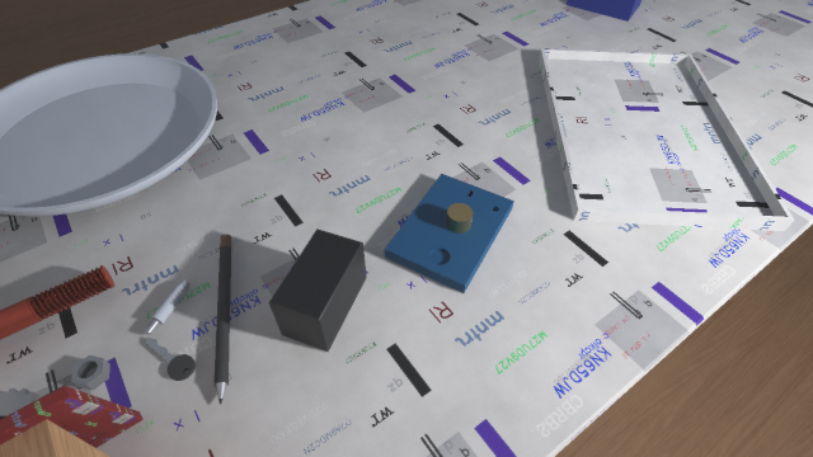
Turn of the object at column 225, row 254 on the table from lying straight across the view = 78°
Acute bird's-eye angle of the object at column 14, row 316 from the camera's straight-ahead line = 54°
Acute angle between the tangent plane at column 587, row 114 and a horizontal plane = 0°
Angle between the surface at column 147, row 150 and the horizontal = 0°
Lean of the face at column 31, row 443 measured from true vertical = 90°
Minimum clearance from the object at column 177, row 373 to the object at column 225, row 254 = 15mm
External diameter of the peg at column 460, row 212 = 21mm
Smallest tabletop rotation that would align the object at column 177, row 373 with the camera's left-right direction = 26°
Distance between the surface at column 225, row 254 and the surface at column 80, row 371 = 125mm
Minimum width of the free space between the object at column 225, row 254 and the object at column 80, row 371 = 73mm
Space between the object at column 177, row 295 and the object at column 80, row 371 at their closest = 29mm
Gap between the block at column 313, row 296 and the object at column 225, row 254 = 37mm
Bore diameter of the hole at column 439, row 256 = 17mm
